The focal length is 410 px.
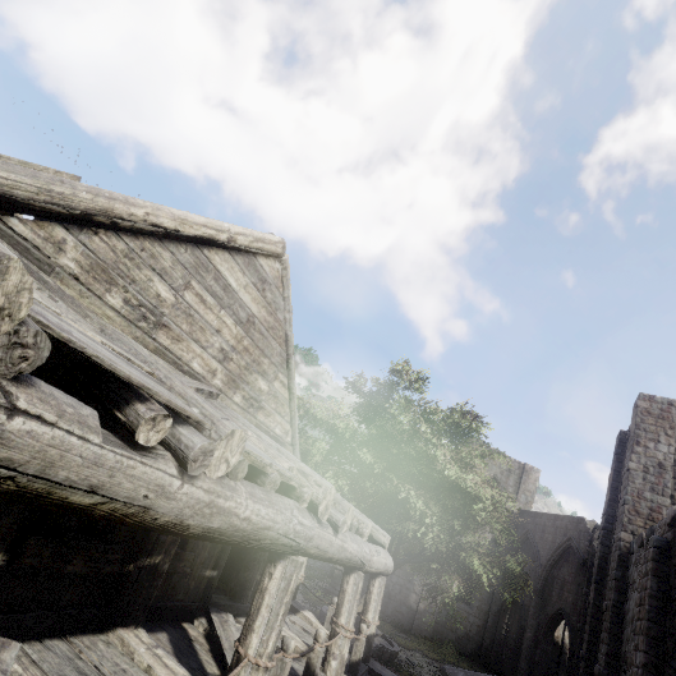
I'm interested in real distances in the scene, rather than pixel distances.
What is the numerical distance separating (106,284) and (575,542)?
1114 inches

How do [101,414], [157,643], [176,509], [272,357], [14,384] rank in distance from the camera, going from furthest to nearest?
[272,357] → [157,643] → [101,414] → [176,509] → [14,384]

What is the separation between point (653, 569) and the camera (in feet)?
32.6

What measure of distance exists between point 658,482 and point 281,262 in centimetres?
1642

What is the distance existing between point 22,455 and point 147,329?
373cm

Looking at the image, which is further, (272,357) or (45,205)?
(272,357)

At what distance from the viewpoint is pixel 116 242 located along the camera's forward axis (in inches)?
193

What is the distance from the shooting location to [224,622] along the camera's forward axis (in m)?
6.93

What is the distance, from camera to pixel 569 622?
2216 centimetres

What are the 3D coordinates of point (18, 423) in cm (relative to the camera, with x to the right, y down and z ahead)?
(-151, 40, 198)

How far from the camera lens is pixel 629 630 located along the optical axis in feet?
40.2

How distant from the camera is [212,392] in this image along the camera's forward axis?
18.6 feet

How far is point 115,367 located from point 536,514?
105 ft

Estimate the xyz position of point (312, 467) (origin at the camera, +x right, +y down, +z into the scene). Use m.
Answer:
(-1.05, 5.34, 17.07)

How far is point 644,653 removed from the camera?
30.4ft

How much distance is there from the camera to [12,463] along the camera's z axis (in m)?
1.99

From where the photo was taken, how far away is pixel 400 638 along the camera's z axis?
2229 centimetres

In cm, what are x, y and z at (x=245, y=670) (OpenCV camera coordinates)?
(-98, 355, 446)

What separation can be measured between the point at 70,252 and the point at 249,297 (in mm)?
2951

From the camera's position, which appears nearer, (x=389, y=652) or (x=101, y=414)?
(x=101, y=414)

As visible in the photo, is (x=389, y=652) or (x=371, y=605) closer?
(x=371, y=605)

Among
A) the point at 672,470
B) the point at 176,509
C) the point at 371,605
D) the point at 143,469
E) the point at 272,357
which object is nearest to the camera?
the point at 143,469

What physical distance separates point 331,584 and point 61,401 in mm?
29982
